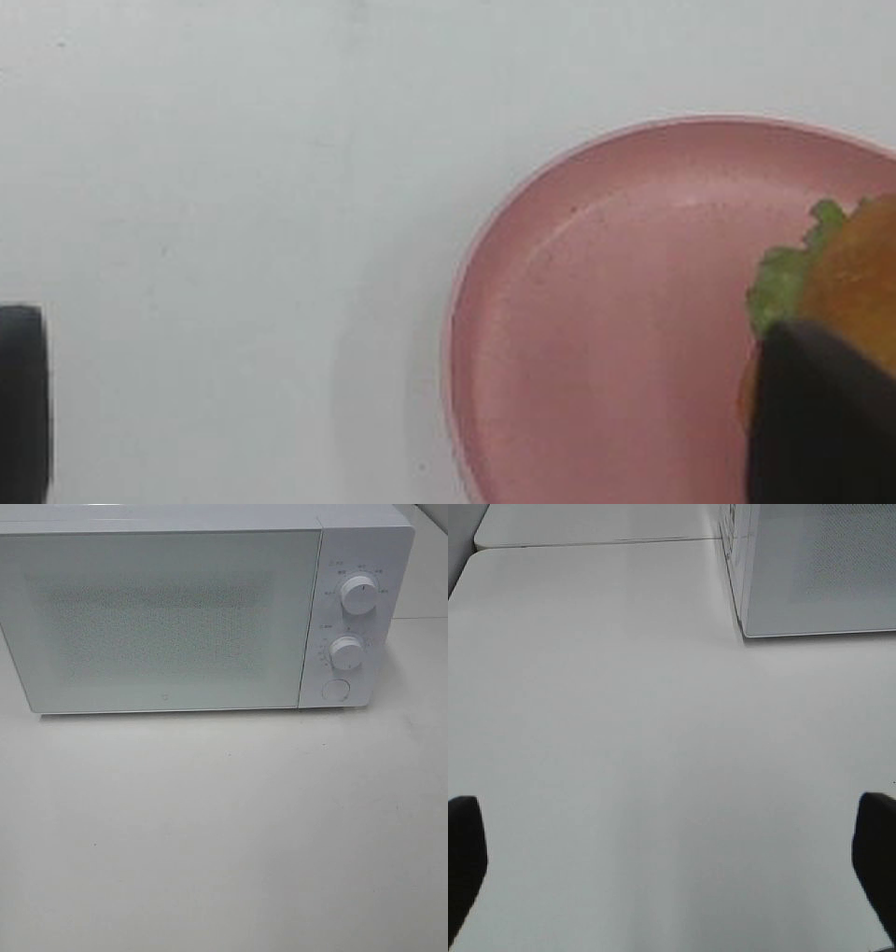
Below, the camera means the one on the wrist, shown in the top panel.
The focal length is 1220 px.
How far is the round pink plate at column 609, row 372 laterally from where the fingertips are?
2.6 inches to the right
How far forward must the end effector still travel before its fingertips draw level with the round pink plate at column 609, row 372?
approx. 8.7 inches
